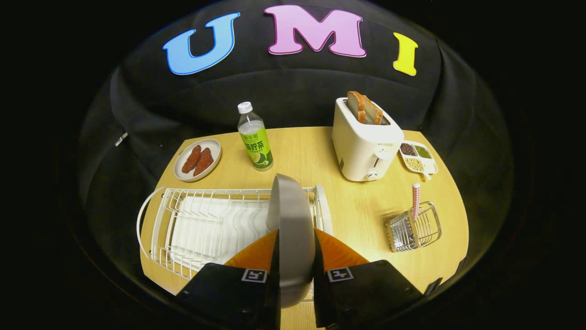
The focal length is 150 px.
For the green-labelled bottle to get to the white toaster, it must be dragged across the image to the right.
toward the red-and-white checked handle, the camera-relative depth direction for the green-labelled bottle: closer
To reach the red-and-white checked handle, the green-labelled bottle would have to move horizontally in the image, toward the right.
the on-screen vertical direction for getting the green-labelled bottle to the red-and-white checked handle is down
